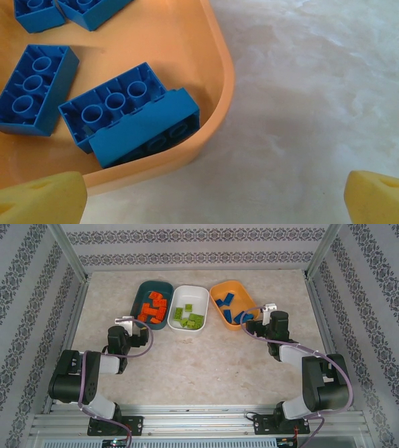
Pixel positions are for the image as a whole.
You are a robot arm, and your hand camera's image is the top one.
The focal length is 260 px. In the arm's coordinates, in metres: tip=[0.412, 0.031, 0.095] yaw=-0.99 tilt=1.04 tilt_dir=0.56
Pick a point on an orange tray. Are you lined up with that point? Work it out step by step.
Orange tray: pixel (201, 22)
Spot straight below the gripper: (212, 217)
Gap right in the picture ≈ -0.007 m
Gap up in the picture ≈ 0.109 m
Picture right, in the arm's axes = (cos(yaw), sin(yaw)) = (cos(-0.99), sin(-0.99)) = (0.549, -0.836)
Picture up, in the arm's axes = (-sin(yaw), cos(yaw)) = (0.836, 0.549)
Move = gap right × picture right + gap up × picture up = -0.007 × (0.549, -0.836) + 0.109 × (0.836, 0.549) = (0.087, 0.066) m
New position = tip + move = (0.412, 0.031) + (0.087, 0.066) = (0.499, 0.097) m
Length of the move = √(0.087² + 0.066²) = 0.109 m
Lined up (within 0.02 m)? 0.109 ≥ 0.02, so no
